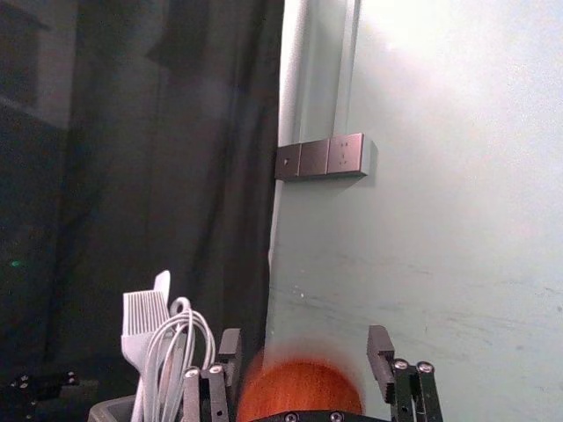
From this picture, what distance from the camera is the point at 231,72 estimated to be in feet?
2.992

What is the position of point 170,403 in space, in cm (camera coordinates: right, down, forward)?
(-8.0, 13.8, 24.7)

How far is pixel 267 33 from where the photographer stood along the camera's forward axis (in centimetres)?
97.8

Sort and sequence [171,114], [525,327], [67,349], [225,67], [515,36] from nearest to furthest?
[525,327] → [515,36] → [67,349] → [171,114] → [225,67]

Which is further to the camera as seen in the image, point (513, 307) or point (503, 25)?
point (503, 25)

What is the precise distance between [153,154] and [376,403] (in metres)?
0.718

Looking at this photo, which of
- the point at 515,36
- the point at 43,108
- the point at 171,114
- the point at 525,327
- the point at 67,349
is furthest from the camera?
the point at 171,114

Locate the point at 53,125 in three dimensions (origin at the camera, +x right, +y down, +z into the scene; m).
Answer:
(-0.446, -0.170, 0.673)

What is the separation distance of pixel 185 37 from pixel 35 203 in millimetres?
508

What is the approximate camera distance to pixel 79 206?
2.354ft

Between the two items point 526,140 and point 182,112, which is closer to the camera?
point 526,140

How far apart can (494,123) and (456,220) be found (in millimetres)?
184

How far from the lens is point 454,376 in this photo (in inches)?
23.46

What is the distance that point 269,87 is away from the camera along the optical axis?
38.16 inches

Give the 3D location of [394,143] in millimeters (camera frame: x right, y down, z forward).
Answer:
(244, -147, 743)

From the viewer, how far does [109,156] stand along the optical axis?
749 mm

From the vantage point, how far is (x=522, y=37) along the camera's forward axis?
0.605 meters

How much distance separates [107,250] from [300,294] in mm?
454

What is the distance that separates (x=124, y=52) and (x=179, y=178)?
29.8 cm

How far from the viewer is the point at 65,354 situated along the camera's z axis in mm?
706

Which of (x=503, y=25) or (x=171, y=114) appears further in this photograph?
(x=171, y=114)

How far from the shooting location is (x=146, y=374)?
242mm

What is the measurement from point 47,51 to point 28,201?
0.291m
